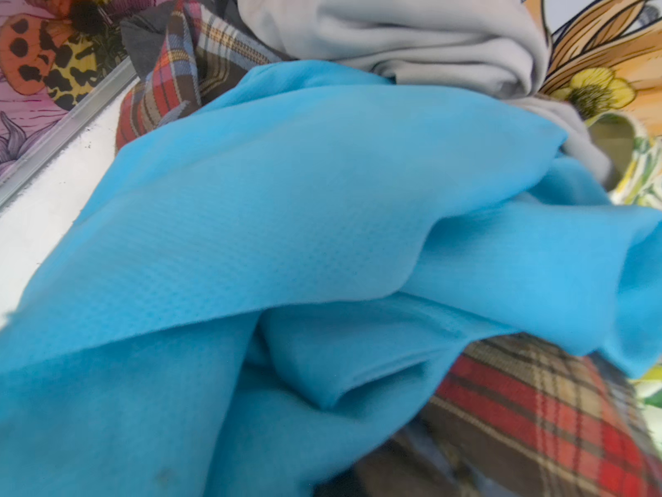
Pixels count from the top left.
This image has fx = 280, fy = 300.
the point at (25, 248) range from camera ... 16.9 centimeters
straight-line distance the point at (98, 82) to the point at (512, 231) ... 33.8 centimeters
viewer distance to the point at (306, 460) ... 6.1 centimeters
the point at (98, 82) camera range ... 23.4 centimeters
the point at (13, 250) distance from viewpoint ... 16.7 centimeters
farther item, the point at (512, 231) vs the point at (545, 85) ... the point at (545, 85)
the point at (625, 343) z-depth ... 13.4 centimeters
direct distance the point at (25, 248)–the point at (13, 250) ... 0.7 centimeters
